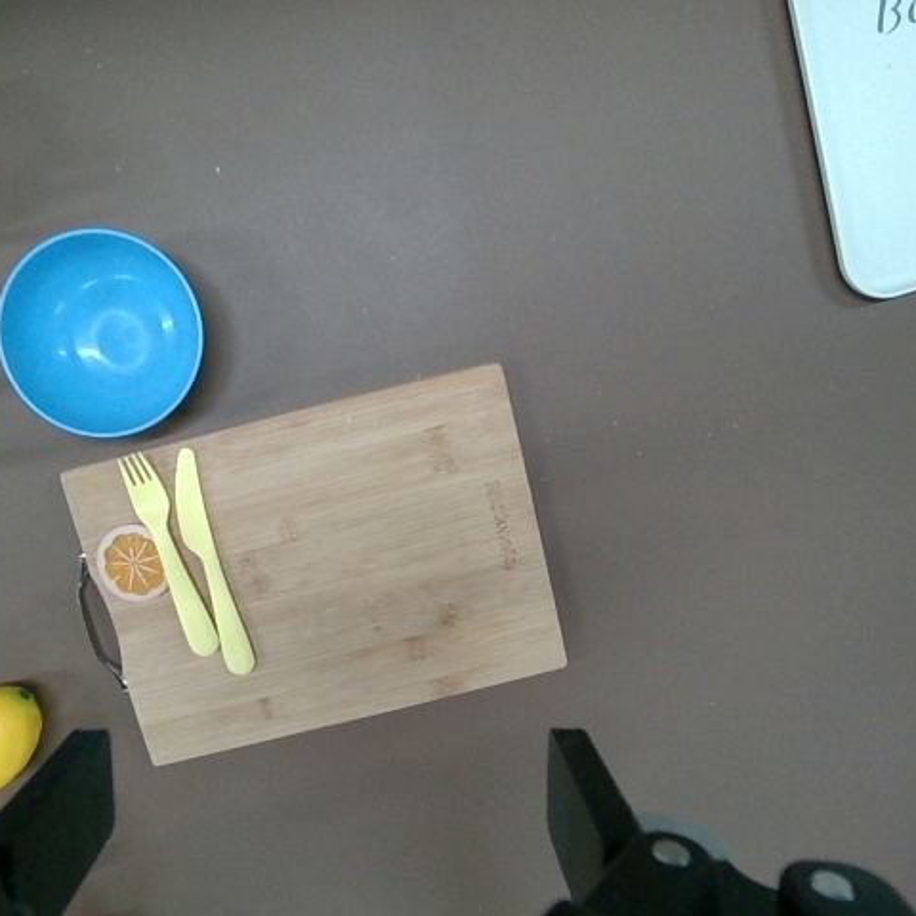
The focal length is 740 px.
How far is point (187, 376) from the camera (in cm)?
49.3
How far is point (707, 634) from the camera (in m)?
0.57
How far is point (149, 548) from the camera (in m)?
0.54
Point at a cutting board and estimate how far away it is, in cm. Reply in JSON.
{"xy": [352, 552], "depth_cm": 54.4}
